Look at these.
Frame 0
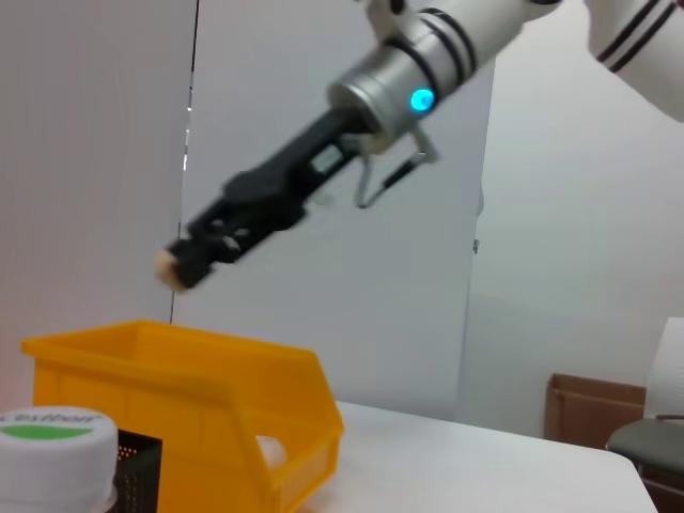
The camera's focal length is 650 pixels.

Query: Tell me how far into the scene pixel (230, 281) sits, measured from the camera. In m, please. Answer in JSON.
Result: {"result_m": 0.889}
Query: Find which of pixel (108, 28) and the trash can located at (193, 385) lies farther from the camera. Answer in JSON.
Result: {"result": "pixel (108, 28)"}
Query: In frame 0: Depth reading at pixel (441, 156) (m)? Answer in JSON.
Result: {"result_m": 0.829}
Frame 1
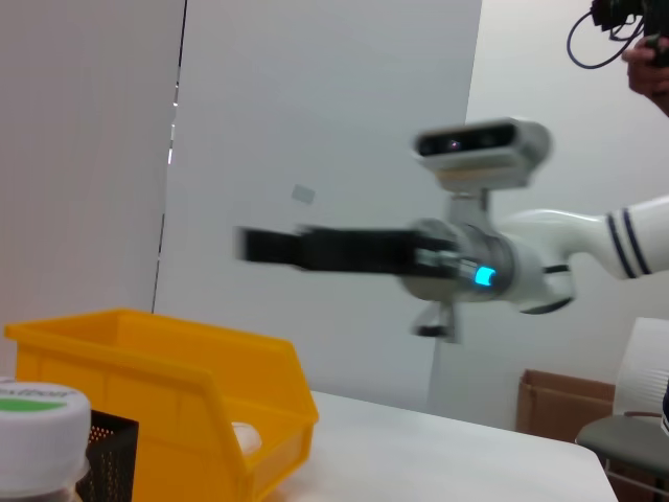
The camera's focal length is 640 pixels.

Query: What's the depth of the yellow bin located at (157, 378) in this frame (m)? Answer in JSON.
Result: {"result_m": 0.451}
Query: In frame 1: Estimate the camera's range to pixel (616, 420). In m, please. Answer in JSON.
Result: {"result_m": 2.034}
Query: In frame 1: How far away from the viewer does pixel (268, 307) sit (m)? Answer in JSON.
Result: {"result_m": 0.881}
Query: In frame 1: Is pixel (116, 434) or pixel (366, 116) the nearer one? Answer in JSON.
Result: {"result": "pixel (116, 434)"}
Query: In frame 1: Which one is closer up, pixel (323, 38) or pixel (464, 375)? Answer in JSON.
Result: {"result": "pixel (323, 38)"}
